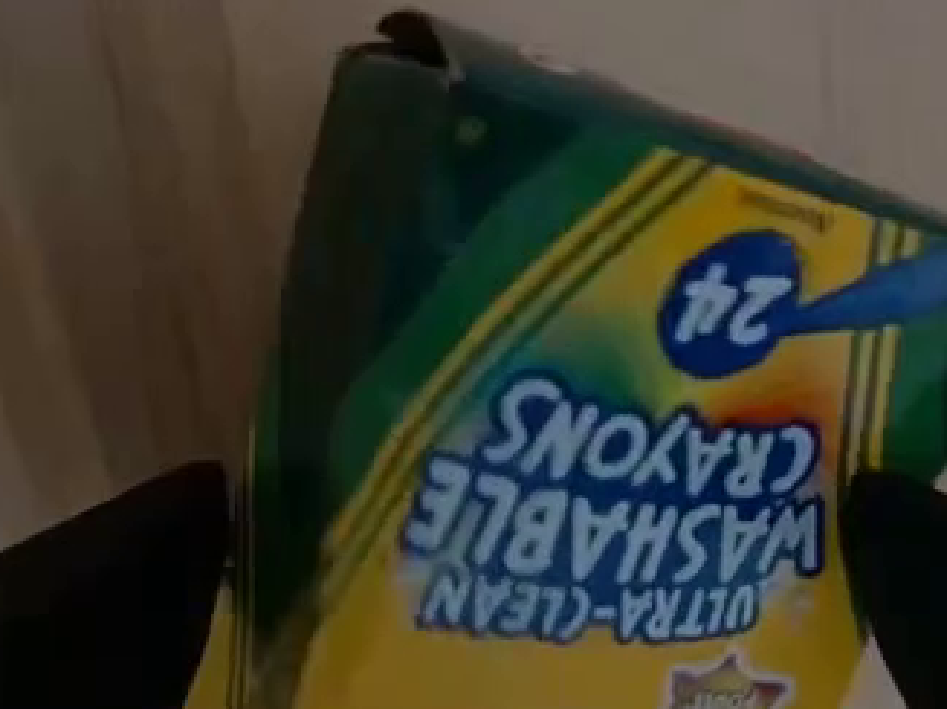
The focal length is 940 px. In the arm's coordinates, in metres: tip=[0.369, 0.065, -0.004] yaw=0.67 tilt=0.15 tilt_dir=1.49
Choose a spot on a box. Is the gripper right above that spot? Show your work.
Box: pixel (612, 548)
Spot straight below the gripper: (559, 519)
Offset right in the picture ≈ 0.001 m
Offset up in the picture ≈ 0.006 m (as if seen from straight overhead; perspective puts the point's pixel below the landing spot)
Picture right, in the arm's axes = (cos(yaw), sin(yaw)) = (cos(0.67), sin(0.67)) = (0.784, 0.621)
Picture up, in the arm's axes = (-sin(yaw), cos(yaw)) = (-0.621, 0.784)
Move = offset right × picture right + offset up × picture up = 0.001 × (0.784, 0.621) + 0.006 × (-0.621, 0.784) = (-0.003, 0.005) m
New position = tip + move = (0.369, 0.065) + (-0.003, 0.005) = (0.366, 0.070) m
Length of the move = √((-0.003)² + 0.005²) = 0.006 m
Lined up (within 0.02 m)? 0.006 < 0.02, so yes
